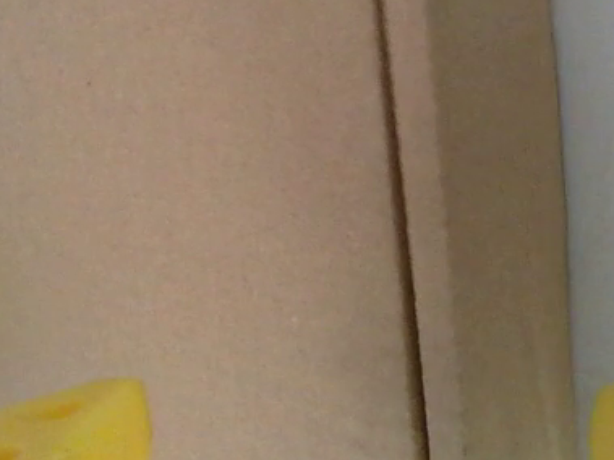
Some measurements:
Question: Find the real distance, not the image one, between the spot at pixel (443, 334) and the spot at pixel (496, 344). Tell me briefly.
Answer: 15 millimetres

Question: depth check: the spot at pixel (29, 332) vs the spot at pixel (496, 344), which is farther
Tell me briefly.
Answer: The spot at pixel (29, 332) lies farther out.

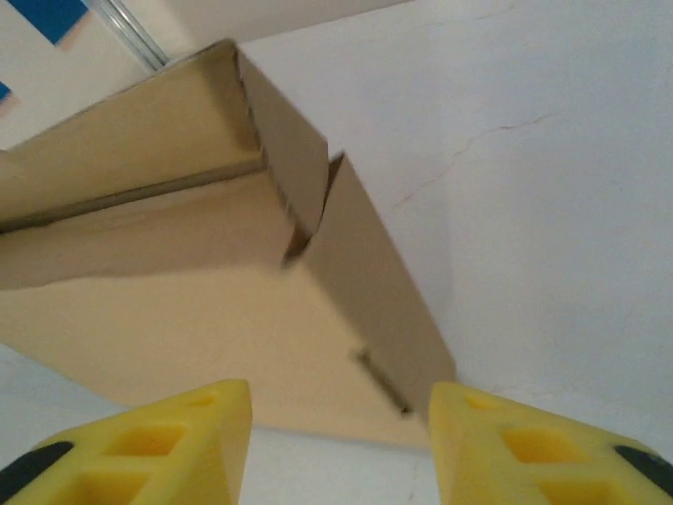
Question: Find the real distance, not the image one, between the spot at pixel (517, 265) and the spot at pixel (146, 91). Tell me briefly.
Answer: 237 millimetres

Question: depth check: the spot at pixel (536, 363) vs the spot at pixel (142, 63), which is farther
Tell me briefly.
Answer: The spot at pixel (142, 63) lies farther out.

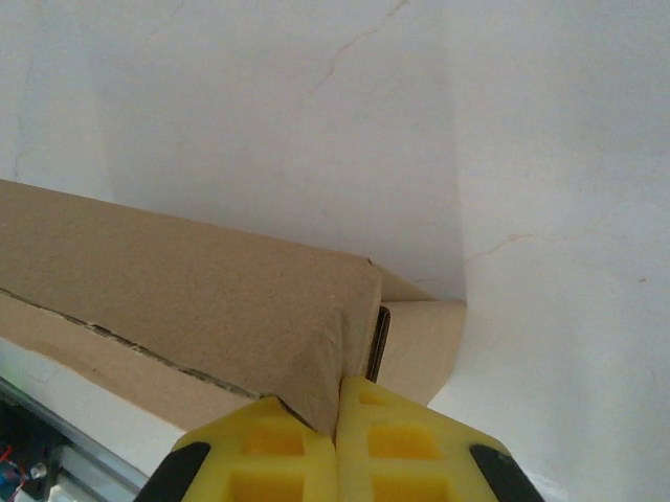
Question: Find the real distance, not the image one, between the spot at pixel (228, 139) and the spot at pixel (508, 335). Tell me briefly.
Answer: 241 millimetres

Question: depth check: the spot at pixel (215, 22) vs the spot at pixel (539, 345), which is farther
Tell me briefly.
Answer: The spot at pixel (215, 22) lies farther out.

